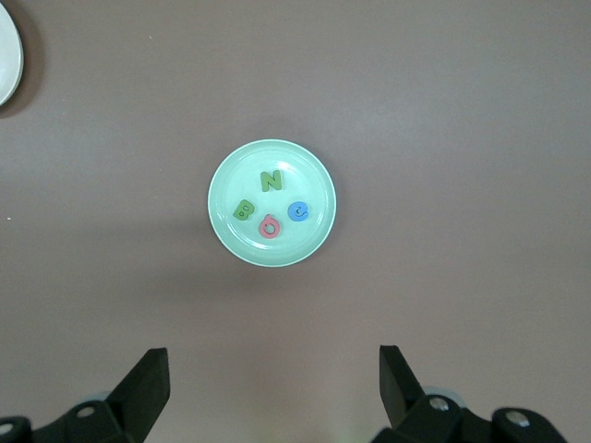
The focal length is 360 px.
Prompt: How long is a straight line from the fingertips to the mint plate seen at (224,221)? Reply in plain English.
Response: Straight-line range from the fingertips to the mint plate seen at (224,221): 42.2 cm.

